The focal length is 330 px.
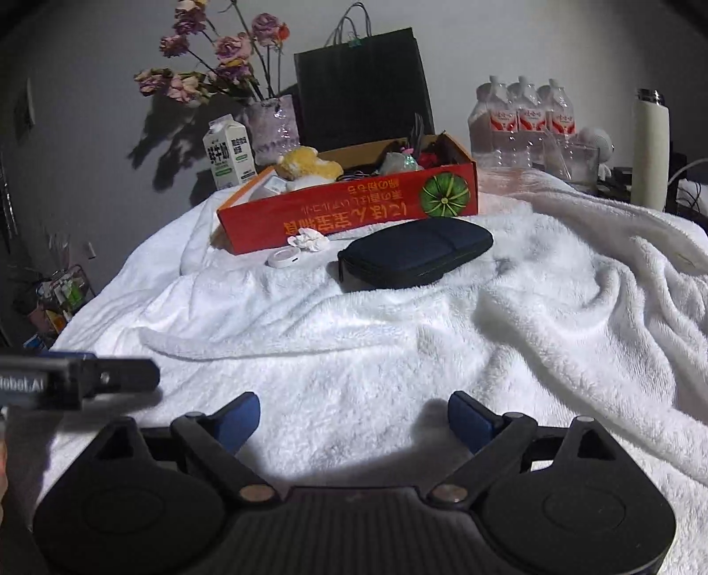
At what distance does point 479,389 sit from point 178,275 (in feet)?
1.39

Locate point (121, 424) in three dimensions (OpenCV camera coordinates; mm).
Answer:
(-66, 30, 72)

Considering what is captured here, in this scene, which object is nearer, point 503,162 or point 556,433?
point 556,433

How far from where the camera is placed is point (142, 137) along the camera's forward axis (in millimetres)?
790

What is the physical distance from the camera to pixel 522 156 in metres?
0.57

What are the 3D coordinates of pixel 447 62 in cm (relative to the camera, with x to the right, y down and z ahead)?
(18.4, -51.9, 50.0)

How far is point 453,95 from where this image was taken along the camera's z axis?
54.3cm

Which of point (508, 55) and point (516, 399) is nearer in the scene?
point (516, 399)

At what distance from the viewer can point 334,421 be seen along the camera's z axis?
16.4 cm

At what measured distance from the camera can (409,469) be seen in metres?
0.13

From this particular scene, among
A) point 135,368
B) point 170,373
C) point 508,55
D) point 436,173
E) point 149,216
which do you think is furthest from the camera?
point 149,216

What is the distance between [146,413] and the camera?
0.19 meters

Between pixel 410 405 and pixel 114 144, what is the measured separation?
51.50 inches

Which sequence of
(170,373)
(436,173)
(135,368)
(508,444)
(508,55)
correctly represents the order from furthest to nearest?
(508,55) → (436,173) → (170,373) → (135,368) → (508,444)

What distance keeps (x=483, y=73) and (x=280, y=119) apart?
43.0cm

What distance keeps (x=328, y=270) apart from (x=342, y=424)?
0.15 m

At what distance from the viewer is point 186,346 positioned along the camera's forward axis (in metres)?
0.25

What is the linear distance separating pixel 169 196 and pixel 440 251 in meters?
1.01

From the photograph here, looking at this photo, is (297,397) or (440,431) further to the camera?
(297,397)

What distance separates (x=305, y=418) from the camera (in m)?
0.17

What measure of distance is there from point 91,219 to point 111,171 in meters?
0.34

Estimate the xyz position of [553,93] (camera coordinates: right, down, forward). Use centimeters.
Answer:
(39.0, -44.4, 44.9)

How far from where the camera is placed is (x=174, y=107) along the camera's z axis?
71.1cm
